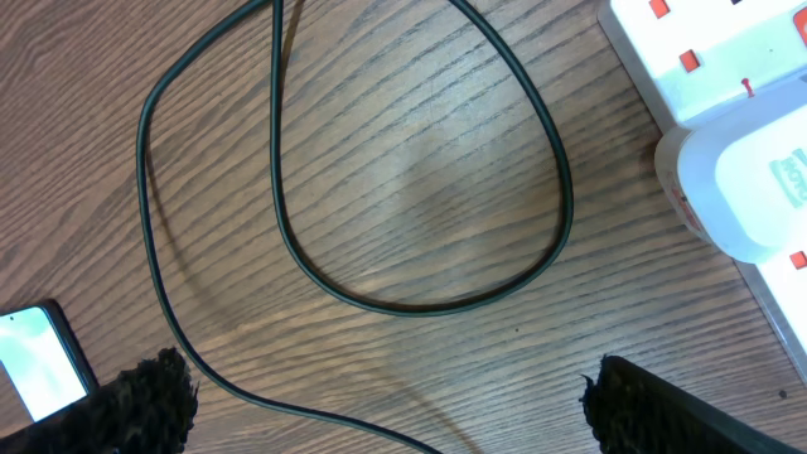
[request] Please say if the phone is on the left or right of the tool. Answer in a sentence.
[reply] For the phone, it's left.
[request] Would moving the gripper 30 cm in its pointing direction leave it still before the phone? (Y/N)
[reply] N
